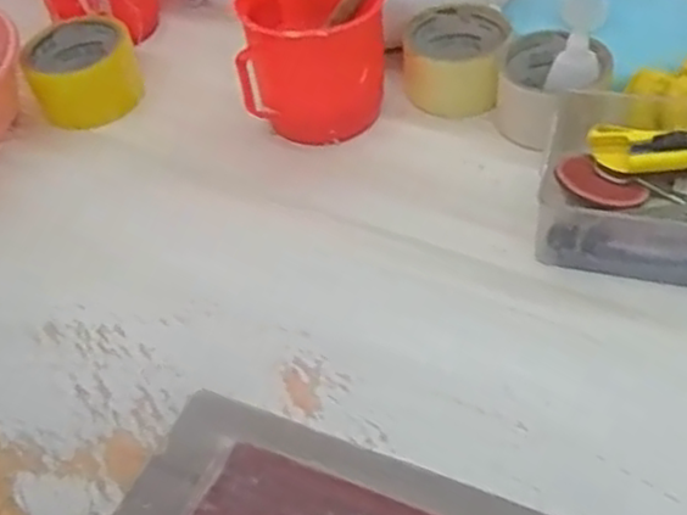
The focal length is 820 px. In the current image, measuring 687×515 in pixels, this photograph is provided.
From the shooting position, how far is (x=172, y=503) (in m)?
0.461

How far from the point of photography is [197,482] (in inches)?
18.42

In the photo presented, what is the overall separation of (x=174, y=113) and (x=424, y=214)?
253mm

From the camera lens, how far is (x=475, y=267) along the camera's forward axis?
0.573 meters

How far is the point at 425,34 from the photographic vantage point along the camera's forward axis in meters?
0.719

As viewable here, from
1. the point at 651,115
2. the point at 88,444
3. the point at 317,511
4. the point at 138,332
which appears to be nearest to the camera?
the point at 317,511

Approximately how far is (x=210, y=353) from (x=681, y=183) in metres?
0.362

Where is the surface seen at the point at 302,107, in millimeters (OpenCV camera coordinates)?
(-32, -117, 642)

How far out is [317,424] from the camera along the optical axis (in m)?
0.499

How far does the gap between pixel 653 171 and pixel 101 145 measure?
443 mm

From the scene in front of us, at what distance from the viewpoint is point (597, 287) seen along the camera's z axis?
0.551m

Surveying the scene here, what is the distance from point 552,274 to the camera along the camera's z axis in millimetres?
561

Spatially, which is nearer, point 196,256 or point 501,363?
point 501,363

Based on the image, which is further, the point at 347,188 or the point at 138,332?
the point at 347,188

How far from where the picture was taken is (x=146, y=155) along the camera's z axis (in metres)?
0.685

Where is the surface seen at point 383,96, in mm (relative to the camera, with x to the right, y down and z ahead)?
(34, -137, 697)

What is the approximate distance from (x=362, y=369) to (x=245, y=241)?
0.149 metres

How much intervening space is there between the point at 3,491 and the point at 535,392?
0.330 meters

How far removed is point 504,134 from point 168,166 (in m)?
0.275

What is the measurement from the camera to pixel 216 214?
632 millimetres

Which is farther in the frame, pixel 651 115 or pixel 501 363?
pixel 651 115

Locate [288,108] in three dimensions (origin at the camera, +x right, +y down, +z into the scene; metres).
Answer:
(-0.044, -0.117, 0.643)

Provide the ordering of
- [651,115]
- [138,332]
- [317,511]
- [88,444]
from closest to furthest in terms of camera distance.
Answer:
[317,511] < [88,444] < [138,332] < [651,115]
